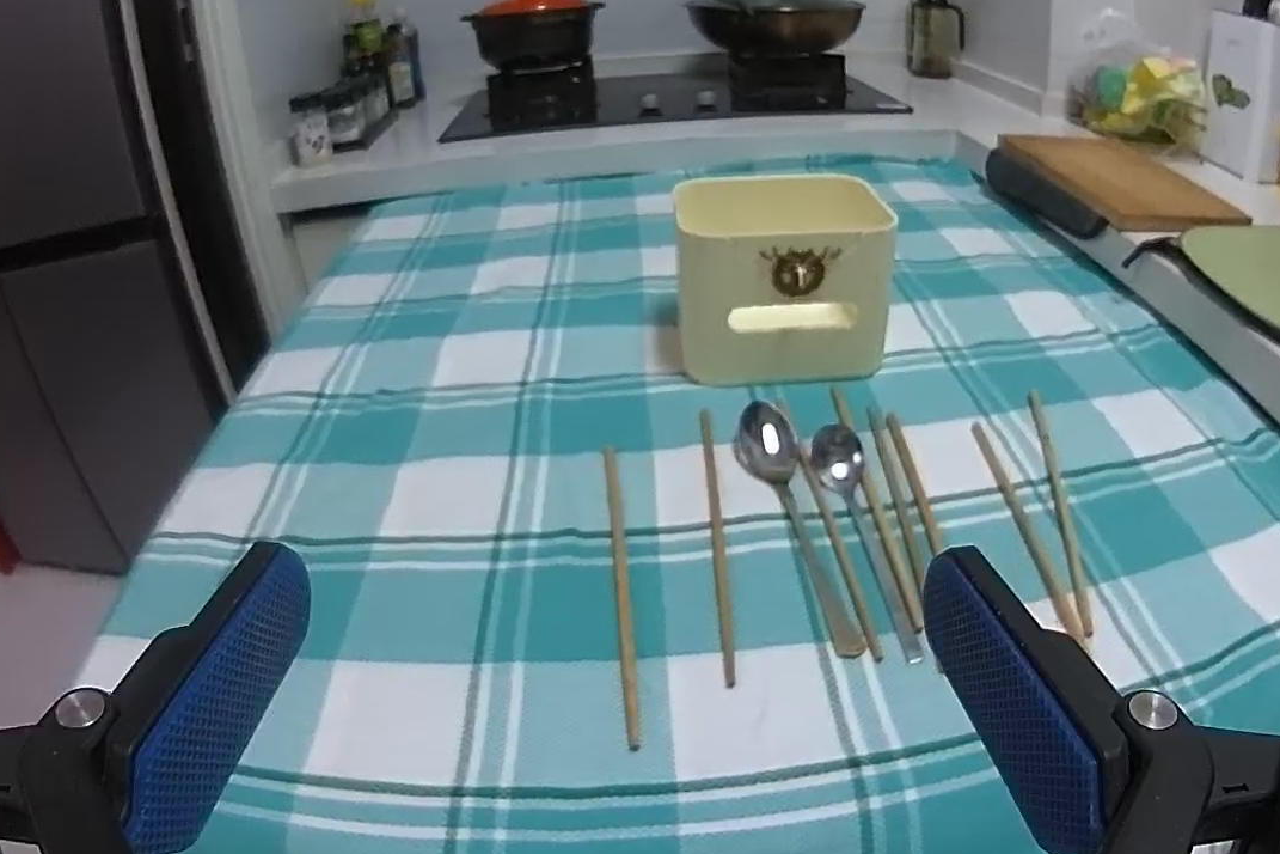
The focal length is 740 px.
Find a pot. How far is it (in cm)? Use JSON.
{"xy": [747, 20], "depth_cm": 108.3}
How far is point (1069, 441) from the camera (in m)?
0.45
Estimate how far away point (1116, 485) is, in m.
0.40
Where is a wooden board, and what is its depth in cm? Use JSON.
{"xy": [1132, 188], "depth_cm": 66.9}
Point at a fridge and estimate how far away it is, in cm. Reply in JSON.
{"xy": [17, 183], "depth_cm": 89.9}
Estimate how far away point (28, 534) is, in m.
1.29
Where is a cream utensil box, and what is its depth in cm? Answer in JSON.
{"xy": [787, 264], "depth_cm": 49.8}
